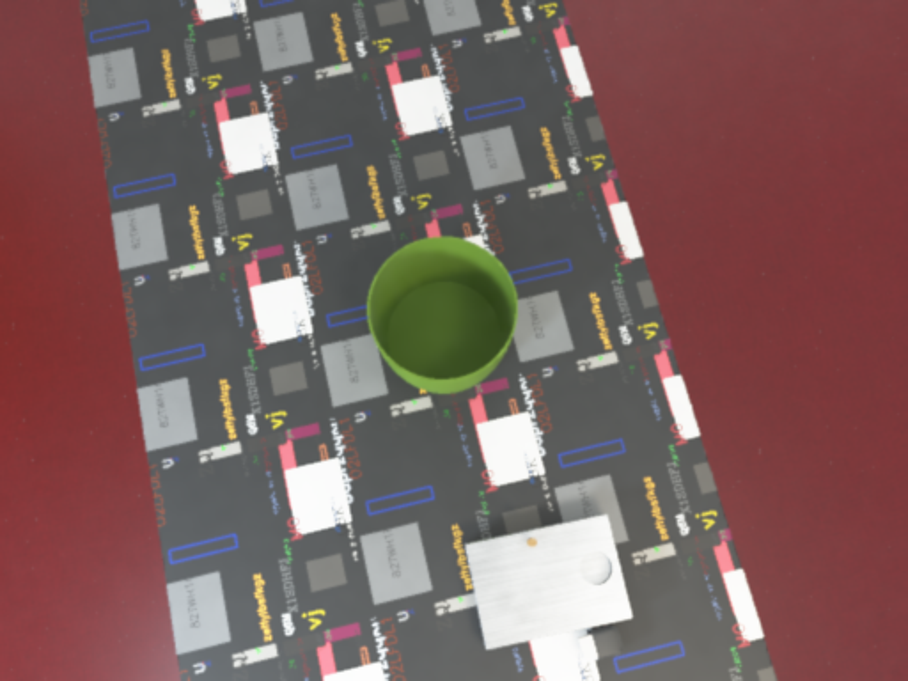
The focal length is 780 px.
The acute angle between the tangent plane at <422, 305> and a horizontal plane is 0 deg.
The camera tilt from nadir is 14 deg.
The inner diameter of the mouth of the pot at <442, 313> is 125 millimeters.
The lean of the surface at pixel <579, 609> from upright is 90 deg.
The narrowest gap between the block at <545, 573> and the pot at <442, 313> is 137 millimeters.
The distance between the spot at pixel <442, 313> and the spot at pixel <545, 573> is 263 millimeters.
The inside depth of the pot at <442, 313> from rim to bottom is 100 millimeters.
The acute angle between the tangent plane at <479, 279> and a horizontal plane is 84 deg.
